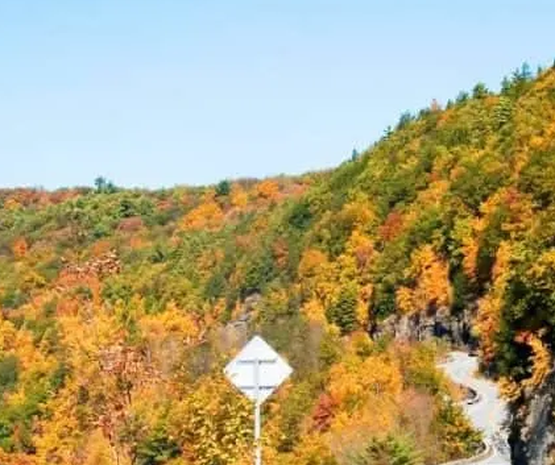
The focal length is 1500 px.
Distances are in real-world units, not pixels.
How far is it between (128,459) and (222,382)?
1735 centimetres

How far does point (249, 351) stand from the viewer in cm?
2257

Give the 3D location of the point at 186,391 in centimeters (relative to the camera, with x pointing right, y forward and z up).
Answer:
(-342, 5640, -599)

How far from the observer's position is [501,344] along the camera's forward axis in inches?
2948

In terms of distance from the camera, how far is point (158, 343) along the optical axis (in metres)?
50.1

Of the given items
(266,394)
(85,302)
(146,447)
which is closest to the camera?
(266,394)

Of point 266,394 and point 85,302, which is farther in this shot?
point 85,302

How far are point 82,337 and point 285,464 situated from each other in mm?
35010

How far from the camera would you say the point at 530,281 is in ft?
238

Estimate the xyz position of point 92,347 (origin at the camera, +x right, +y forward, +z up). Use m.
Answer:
(-4.45, 36.16, -2.77)

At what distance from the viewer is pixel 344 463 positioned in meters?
77.1

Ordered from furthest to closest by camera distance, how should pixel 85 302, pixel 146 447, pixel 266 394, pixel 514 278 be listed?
1. pixel 514 278
2. pixel 146 447
3. pixel 85 302
4. pixel 266 394

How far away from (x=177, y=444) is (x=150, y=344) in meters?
29.2

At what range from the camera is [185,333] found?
236ft

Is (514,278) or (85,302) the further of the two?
(514,278)

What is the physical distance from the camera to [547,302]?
71.5 meters

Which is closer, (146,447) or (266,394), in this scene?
(266,394)

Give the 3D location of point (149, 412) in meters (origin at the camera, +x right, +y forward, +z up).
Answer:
(-3.42, 40.15, -4.83)

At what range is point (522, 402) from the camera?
72.7m

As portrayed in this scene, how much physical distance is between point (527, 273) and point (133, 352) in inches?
1547

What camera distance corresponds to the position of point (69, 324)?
42811mm

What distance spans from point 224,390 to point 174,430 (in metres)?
7.53

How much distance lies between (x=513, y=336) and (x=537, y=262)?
15.9 feet
